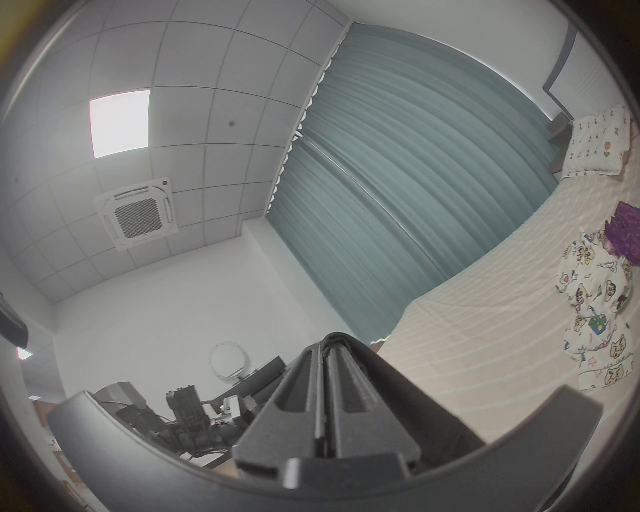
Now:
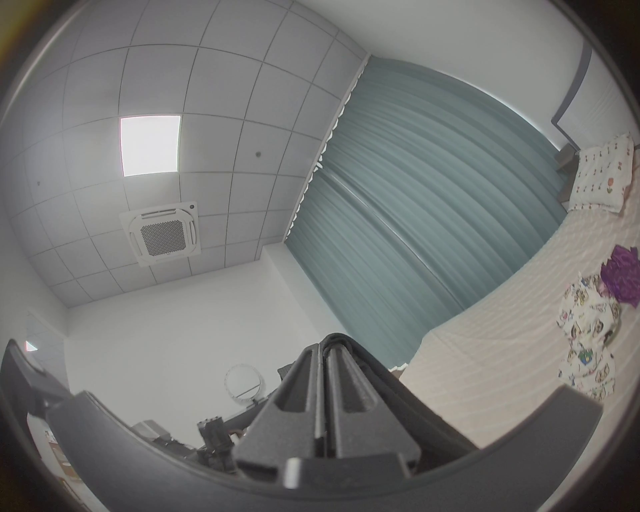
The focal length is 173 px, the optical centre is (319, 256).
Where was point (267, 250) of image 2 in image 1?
[247, 225]
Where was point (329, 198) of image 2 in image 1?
[309, 168]
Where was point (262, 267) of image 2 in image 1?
[243, 243]
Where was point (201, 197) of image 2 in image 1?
[174, 172]
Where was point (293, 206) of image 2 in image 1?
[272, 178]
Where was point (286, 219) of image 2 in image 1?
[265, 192]
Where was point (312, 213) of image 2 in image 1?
[292, 184]
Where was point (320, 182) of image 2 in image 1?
[299, 152]
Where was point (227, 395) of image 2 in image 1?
[212, 374]
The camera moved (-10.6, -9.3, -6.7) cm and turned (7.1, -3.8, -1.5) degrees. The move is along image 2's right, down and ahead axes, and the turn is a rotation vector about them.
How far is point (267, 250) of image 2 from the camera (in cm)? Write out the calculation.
In image 1: (247, 225)
Lens distortion: small
Without the rotation = (247, 225) rotated by (-7.1, 3.8, 1.5) degrees = (262, 246)
Shift in x = 262 - 267 = -5 px, too small to triangulate
Estimated depth ≈ 310.9 cm
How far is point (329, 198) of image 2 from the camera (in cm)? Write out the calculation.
In image 1: (309, 168)
Lens distortion: too large to triangulate
Estimated depth ≈ 237.2 cm
